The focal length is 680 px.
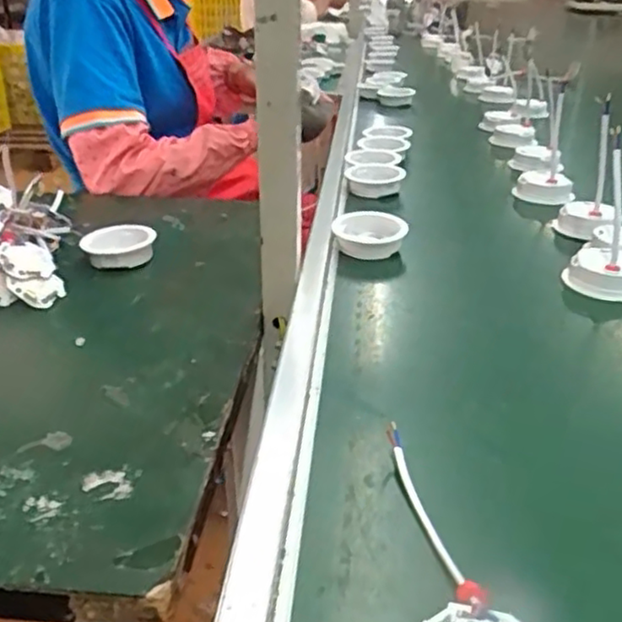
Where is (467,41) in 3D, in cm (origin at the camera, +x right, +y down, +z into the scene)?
(46.8, -80.6, 200.8)

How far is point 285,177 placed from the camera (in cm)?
53.6

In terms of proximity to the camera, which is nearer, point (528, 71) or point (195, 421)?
point (195, 421)

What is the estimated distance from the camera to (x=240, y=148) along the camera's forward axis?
95.3 cm

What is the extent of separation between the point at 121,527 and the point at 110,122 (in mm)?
631

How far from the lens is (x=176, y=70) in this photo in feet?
3.296

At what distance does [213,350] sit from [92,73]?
510 mm

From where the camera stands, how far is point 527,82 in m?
1.485

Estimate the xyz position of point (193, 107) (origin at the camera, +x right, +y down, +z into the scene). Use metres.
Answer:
(-0.178, -0.308, 1.024)

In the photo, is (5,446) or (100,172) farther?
(100,172)

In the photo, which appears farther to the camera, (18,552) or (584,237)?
(584,237)

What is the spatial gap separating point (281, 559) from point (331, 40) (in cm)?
198.8

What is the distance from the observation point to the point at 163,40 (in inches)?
39.04

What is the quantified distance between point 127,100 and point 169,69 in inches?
5.27

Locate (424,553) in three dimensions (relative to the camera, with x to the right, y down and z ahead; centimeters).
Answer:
(5.6, 11.9, 33.1)

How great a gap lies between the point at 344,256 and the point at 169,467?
0.301 meters

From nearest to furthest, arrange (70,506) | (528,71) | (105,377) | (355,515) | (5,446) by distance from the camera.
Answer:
1. (355,515)
2. (70,506)
3. (5,446)
4. (105,377)
5. (528,71)

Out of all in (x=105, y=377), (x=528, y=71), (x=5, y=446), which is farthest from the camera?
(x=528, y=71)

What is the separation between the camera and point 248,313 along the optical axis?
594 mm

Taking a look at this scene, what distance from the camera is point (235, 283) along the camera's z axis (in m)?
0.648

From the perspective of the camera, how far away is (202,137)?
94.0cm

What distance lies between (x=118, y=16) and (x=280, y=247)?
55.0cm

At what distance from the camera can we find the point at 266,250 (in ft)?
1.845
